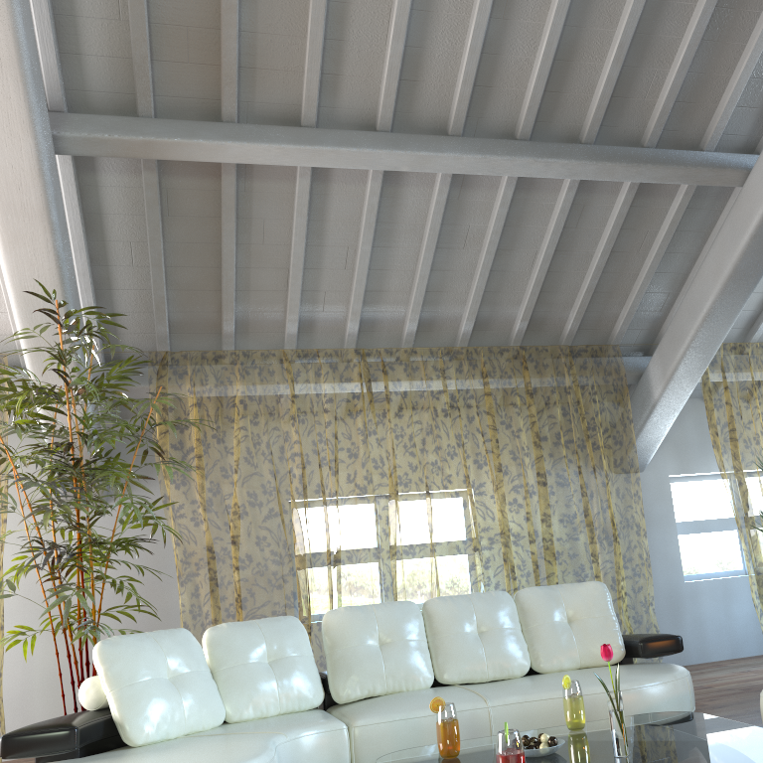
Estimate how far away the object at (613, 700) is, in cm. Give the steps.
Edge pixels: (604, 643), (617, 754)
Actual span ~ 33.5 cm
Span in pixels = sqrt((617 - 604)**2 + (754 - 643)**2) = 112 px
Focal length ~ 880 px
Depth = focal length * actual span / span in pixels = 880 * 33.5 / 112 = 263.2 cm
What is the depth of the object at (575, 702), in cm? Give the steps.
Edge pixels: (568, 675), (574, 731)
Actual span ~ 20.0 cm
Span in pixels = sqrt((574 - 568)**2 + (731 - 675)**2) = 56 px
Depth = focal length * actual span / span in pixels = 880 * 20.0 / 56 = 314.3 cm
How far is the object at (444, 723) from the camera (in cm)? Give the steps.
Edge pixels: (439, 696), (451, 758)
Actual span ~ 20.5 cm
Span in pixels = sqrt((451 - 439)**2 + (758 - 696)**2) = 63 px
Depth = focal length * actual span / span in pixels = 880 * 20.5 / 63 = 286.3 cm
